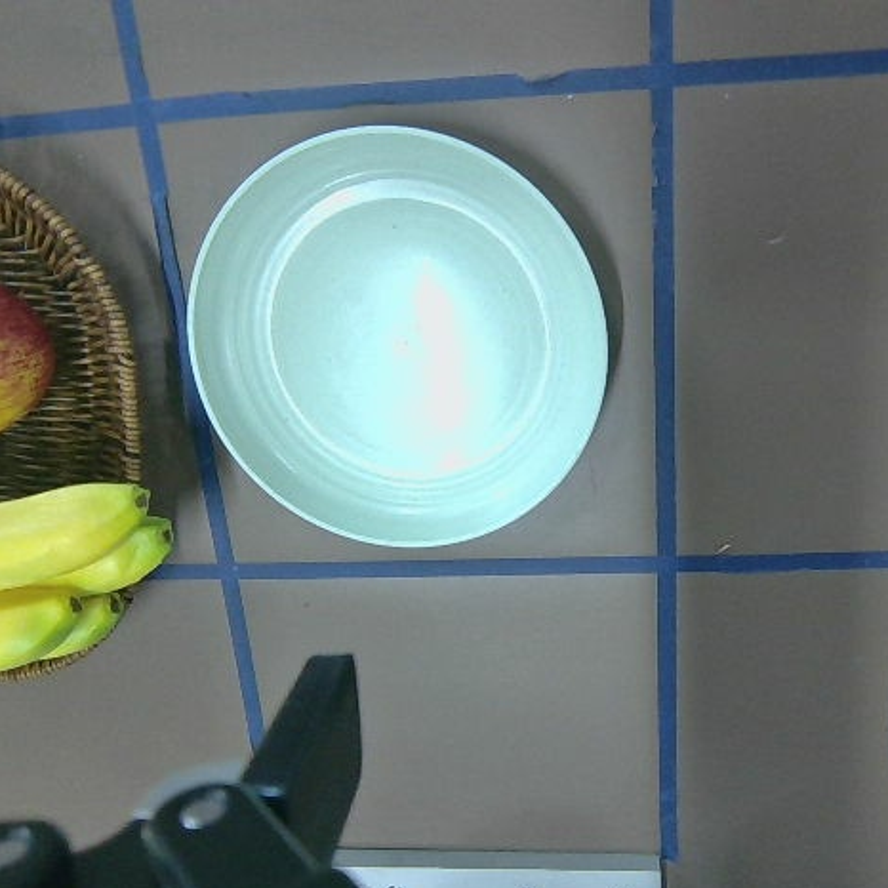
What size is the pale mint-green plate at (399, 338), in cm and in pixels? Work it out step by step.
Real size ≈ 19.5 cm
Opposite edges: (398, 128), (398, 545)
Size in pixels = 545 - 128 = 417 px
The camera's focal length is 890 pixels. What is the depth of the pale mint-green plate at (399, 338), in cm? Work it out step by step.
Depth = focal length · real size / size in pixels = 890 · 19.5 / 417 = 41.6 cm
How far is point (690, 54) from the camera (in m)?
0.39
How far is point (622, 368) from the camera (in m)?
0.43
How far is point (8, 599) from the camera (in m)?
0.40
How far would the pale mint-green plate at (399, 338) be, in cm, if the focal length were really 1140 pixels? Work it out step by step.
Depth = focal length · real size / size in pixels = 1140 · 19.5 / 417 = 53.3 cm
